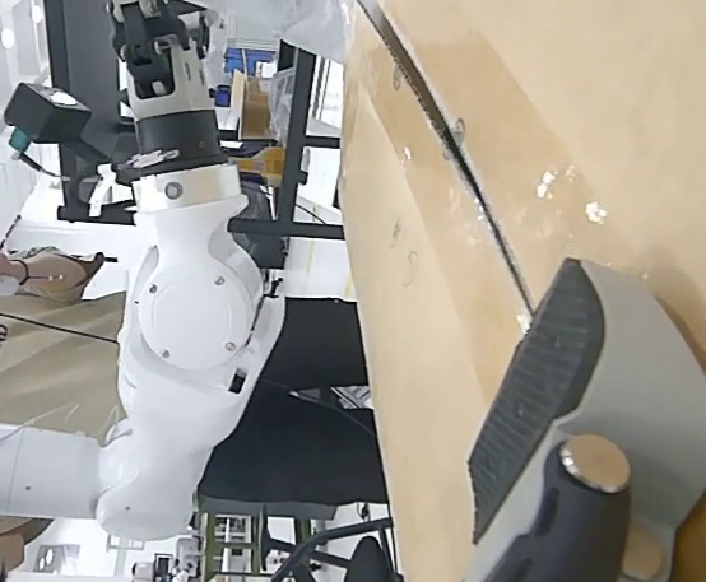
- between the spot at pixel (195, 198) and the spot at pixel (660, 88) which is further from camera
Tell me briefly.
- That would be the spot at pixel (195, 198).
- please estimate depth for the spot at pixel (354, 362)
Tell me briefly.
- It's roughly 100.3 centimetres from the lens.
- Tell me how far it is between the spot at pixel (63, 70) and the spot at pixel (97, 373). Tell me briefly.
- Somewhere around 47.3 centimetres.
